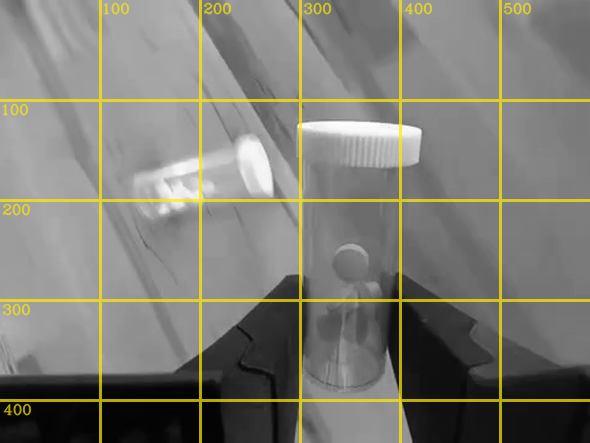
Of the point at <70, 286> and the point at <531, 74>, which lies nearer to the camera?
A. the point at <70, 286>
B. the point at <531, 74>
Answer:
B.
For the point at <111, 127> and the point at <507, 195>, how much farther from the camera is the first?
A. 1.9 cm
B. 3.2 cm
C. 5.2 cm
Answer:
C.
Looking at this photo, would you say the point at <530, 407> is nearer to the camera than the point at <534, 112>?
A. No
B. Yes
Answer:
B.
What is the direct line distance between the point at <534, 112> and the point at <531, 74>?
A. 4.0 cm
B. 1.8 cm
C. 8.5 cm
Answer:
B.
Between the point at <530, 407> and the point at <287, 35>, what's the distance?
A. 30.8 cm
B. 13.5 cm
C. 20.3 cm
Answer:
C.
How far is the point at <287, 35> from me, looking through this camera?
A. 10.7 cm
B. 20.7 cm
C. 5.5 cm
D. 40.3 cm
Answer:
B.
